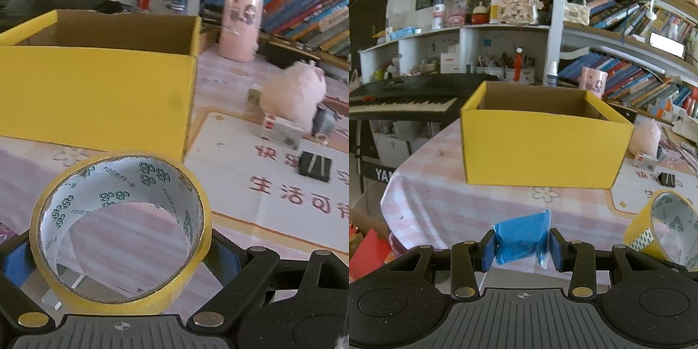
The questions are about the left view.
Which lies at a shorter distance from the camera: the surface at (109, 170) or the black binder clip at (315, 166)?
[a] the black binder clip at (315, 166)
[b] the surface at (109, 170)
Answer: b
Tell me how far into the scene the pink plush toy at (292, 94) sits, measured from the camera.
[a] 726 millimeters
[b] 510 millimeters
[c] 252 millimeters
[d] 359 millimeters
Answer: d
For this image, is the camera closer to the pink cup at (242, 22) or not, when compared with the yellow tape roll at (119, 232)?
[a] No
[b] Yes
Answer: a
